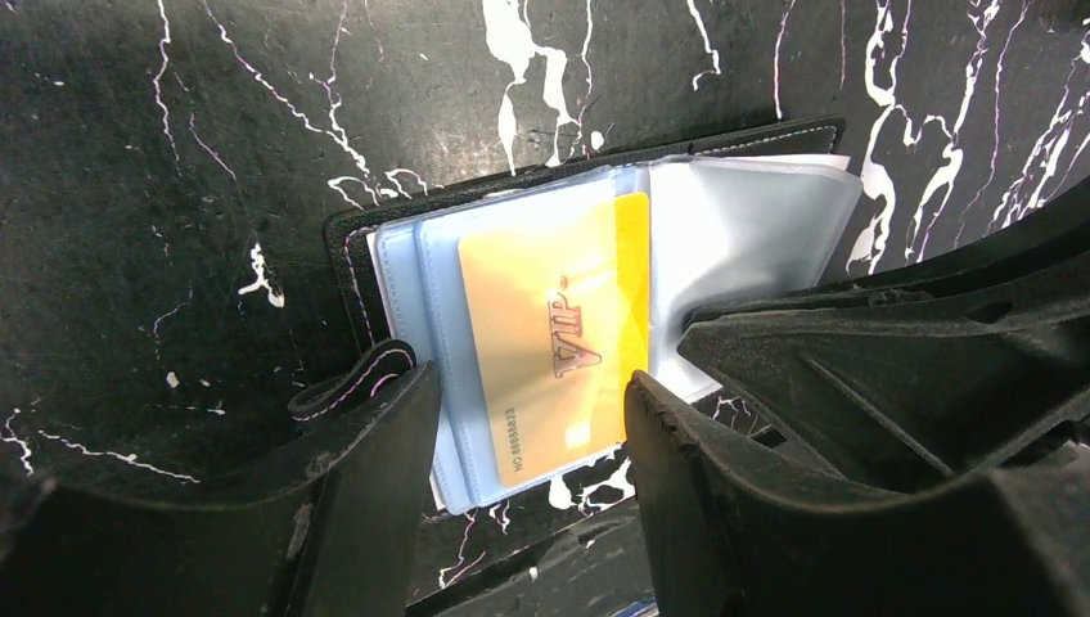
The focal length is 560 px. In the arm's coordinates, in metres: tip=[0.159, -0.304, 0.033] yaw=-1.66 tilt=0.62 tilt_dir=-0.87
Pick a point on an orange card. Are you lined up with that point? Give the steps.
Orange card: pixel (553, 348)
Spot straight below the gripper: (515, 368)
Offset right in the image: about 0.012 m
Offset up in the image: about 0.003 m
Image right, in the arm's axes = (cos(yaw), sin(yaw)) = (cos(-1.66), sin(-1.66)) = (-0.089, -0.996)
Image up, in the arm's axes = (-sin(yaw), cos(yaw)) = (0.996, -0.089)
Move = offset right * image right + offset up * image up = 0.012 * (-0.089, -0.996) + 0.003 * (0.996, -0.089) = (0.002, -0.012) m
Target = tip + move = (0.159, -0.304) + (0.002, -0.012) = (0.161, -0.316) m
Length of the move = sqrt(0.002^2 + (-0.012)^2) = 0.012 m
Lined up (within 0.02 m)? 0.012 < 0.02, so yes
